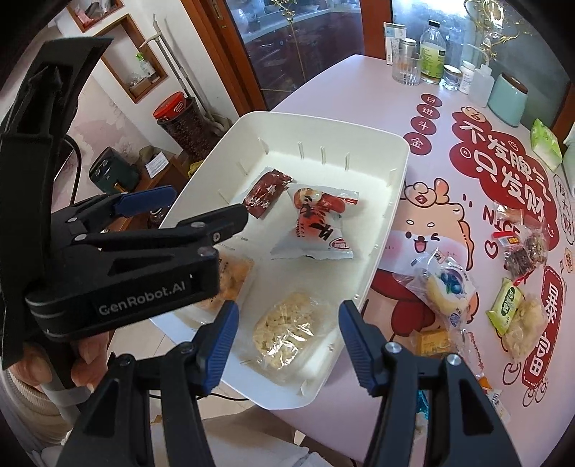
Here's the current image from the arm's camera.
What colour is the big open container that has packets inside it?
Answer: White
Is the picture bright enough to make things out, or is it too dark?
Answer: Bright and clear
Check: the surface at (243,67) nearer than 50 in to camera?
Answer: yes
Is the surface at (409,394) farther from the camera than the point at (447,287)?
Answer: no
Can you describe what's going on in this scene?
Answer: A black gripper is held over a table with a patterned cloth, above a white tub containing several packaged items. More snack-like packets lie on the cloth to the right, with bottles and jars toward the back. A hand is visible at the left edge, and part of the room's floor shows below it.
